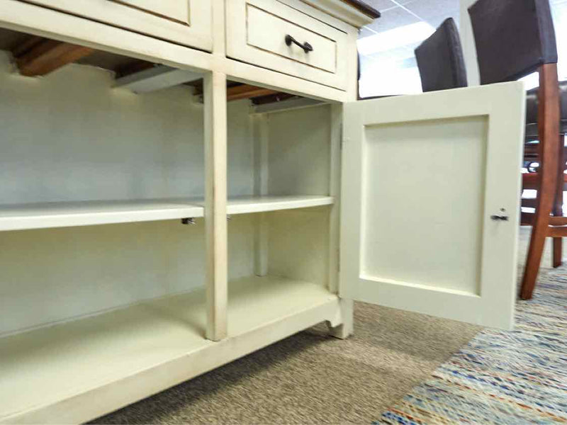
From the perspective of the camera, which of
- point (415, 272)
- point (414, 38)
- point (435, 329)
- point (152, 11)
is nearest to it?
point (152, 11)

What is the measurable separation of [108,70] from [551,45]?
4.49 feet

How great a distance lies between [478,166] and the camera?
0.80m

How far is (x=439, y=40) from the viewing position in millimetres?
1554

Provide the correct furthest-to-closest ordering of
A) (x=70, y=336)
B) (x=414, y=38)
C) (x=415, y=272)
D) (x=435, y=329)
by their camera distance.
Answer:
(x=414, y=38) > (x=435, y=329) > (x=415, y=272) > (x=70, y=336)

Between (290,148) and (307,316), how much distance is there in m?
0.51

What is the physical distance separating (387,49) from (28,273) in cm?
469

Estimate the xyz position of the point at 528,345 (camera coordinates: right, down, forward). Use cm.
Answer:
(65, 35, 104)

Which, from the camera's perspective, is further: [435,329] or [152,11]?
[435,329]

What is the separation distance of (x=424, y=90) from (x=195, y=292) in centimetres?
145

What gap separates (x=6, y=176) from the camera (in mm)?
756

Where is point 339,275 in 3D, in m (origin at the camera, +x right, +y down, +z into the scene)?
(0.15, 0.16, 1.01)

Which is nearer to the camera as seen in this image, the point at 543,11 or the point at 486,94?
the point at 486,94

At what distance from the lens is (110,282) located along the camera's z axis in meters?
0.92

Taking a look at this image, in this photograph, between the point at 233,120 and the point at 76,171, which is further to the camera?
the point at 233,120

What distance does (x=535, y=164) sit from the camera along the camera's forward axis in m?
3.79

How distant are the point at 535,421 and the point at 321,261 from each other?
582 mm

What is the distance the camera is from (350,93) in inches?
39.2

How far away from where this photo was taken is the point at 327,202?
1002 mm

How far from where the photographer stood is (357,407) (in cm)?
73

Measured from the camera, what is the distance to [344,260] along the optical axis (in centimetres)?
100

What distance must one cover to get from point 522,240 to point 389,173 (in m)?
2.44

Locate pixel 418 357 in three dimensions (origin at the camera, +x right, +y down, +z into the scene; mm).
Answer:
(329, 353, 957)
